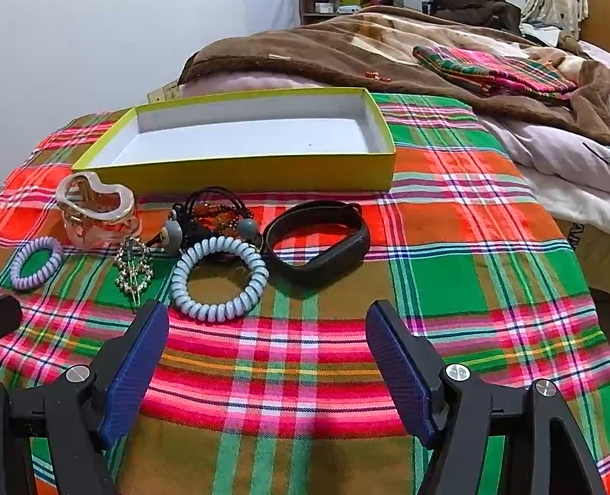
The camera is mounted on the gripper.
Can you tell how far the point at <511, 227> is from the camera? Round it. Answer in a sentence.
The point at <511, 227> sits 8 inches from the camera.
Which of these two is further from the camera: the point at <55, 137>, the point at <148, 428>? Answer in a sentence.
Between the point at <55, 137> and the point at <148, 428>, the one lying at greater depth is the point at <55, 137>.
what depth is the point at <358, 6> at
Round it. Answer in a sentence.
The depth of the point at <358, 6> is 74 inches.
